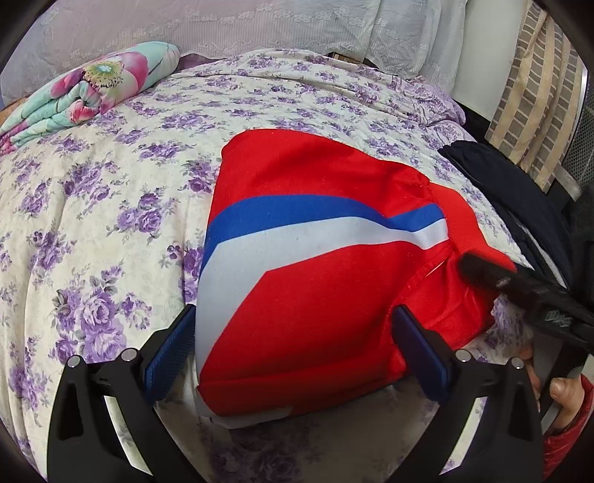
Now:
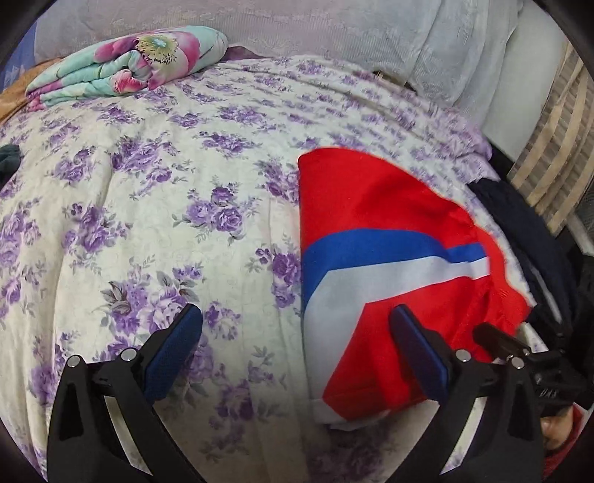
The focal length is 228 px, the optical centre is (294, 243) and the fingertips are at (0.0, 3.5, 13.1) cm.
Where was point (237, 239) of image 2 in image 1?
[155, 238]
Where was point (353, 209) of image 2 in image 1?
[252, 183]
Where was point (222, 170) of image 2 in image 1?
[154, 177]
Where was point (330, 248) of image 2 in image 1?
[224, 223]
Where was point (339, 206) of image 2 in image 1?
[239, 183]
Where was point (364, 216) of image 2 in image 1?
[265, 187]
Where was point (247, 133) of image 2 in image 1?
[184, 137]
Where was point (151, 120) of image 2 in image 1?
[100, 144]
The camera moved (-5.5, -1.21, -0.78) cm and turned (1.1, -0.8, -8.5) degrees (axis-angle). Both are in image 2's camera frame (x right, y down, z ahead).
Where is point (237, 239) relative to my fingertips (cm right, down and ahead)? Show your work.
In image 1: (155, 238)
Lens distortion: too large to triangulate
Depth by eye ≈ 14.3 cm
Right of the camera = (x − centre x) × depth / focal length = (237 − 294) × 14.3 / 228 = -3.6 cm
Down from the camera = (y − centre y) × depth / focal length = (239 − 243) × 14.3 / 228 = -0.3 cm
From the fingertips = (right, down, depth) − fingertips = (-3.6, -0.3, 14.3) − (0.0, 3.5, 13.1) = (-3.6, -3.8, 1.2) cm
If I closed now, would that point be between the fingertips? no
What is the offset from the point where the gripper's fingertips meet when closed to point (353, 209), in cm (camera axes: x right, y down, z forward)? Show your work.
In image 1: (252, 183)
Lens distortion: small
Without the rotation = (252, 183) rotated by (-1.1, 0.8, 8.5) degrees = (264, 183)
Parallax in x = 264 − 353 = -89 px
Pixels from centre = 264 − 294 = -30 px
Depth = (focal length × move right − pixels from centre × move ahead) / parallax = (228 × (-5.5) − (-30) × (-0.78)) / (-89) = (-1254 − 23.4) / (-89) = -1277.4 / (-89) = 14.4 cm
Right of the camera = (x − centre x) × depth / focal length = (353 − 294) × 14.4 / 228 = 3.7 cm
Down from the camera = (y − centre y) × depth / focal length = (209 − 243) × 14.4 / 228 = -2.1 cm
From the fingertips = (right, down, depth) − fingertips = (3.7, -2.1, 14.4) − (0.0, 3.5, 13.1) = (3.7, -5.6, 1.3) cm
If I closed now, would that point be between the fingertips? no
